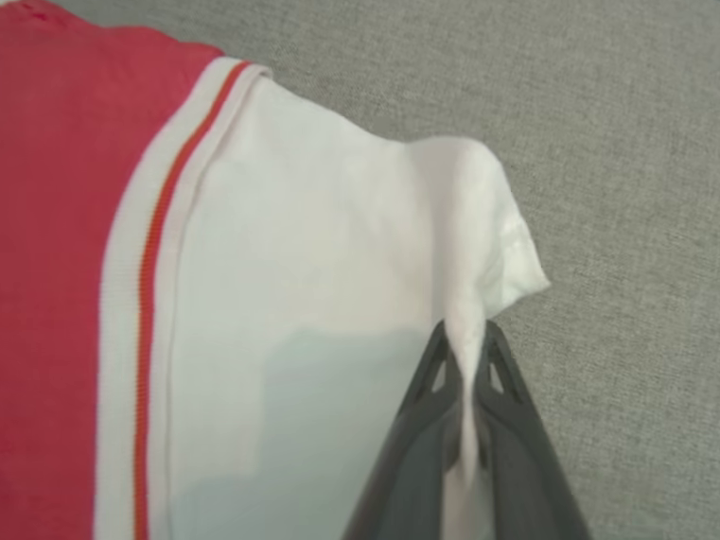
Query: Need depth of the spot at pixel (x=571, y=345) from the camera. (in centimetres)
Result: 13.7 cm.
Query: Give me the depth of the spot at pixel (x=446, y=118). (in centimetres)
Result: 15.7 cm.
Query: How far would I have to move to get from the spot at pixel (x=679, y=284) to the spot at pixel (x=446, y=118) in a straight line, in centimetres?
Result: 9.9 cm.
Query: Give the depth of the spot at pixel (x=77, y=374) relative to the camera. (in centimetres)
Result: 13.7 cm.
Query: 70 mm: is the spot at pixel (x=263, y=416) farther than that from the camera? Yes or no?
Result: Yes.
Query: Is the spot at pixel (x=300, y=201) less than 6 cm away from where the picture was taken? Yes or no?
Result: No.
